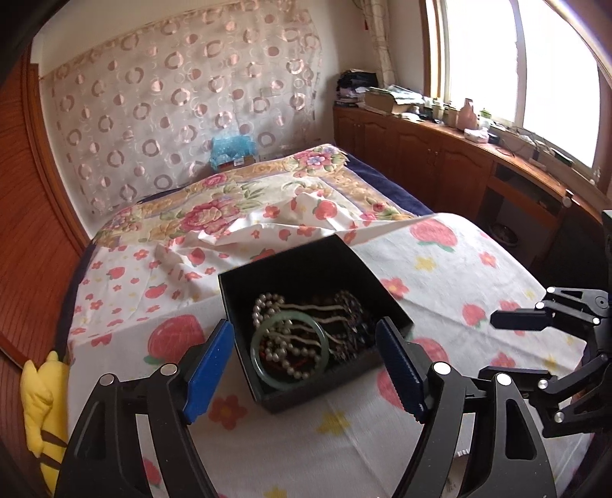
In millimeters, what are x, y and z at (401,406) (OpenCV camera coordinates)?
(81, 123, 160)

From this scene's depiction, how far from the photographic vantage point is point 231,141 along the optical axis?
1.641m

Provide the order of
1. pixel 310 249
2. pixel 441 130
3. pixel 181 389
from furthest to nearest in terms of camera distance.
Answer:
pixel 441 130, pixel 310 249, pixel 181 389

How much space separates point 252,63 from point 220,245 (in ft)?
5.134

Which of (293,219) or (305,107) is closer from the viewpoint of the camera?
(293,219)

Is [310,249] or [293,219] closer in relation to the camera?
[310,249]

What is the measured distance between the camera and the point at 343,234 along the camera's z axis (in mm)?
597

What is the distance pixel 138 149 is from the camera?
51.42 inches

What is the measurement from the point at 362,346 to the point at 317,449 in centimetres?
9.8

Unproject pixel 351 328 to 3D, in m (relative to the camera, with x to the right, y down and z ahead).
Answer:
(0.041, 0.060, 0.200)

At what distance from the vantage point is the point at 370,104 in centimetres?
144.8

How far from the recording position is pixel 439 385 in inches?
2.45

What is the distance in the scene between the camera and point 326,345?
0.186m

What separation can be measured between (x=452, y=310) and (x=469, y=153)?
117.0 centimetres

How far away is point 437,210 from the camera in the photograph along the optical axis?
1299 mm

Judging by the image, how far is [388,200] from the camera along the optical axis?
2.941 ft

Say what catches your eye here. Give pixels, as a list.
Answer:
- rigid jade bangle (260, 368)

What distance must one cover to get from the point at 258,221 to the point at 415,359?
2.605 feet
